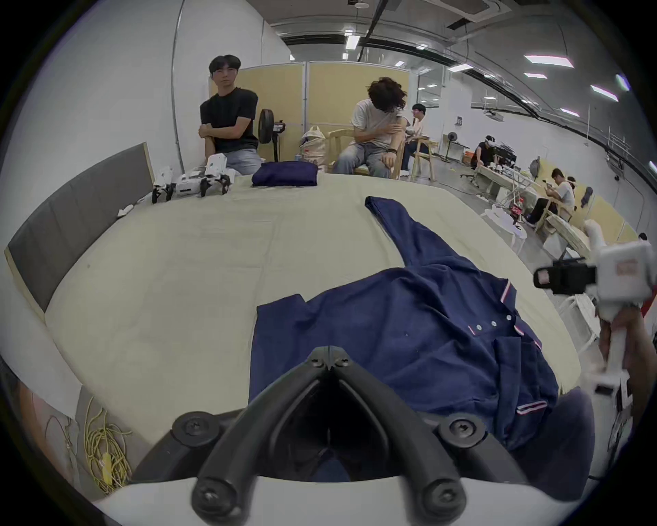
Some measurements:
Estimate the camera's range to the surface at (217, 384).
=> Around 21.9cm.
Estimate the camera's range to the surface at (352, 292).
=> Around 35.3cm.
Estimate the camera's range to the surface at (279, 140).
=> Around 161.7cm.
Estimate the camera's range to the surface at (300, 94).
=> Around 138.5cm.
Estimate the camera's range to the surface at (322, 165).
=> Around 153.6cm.
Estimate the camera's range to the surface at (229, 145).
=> Around 103.4cm.
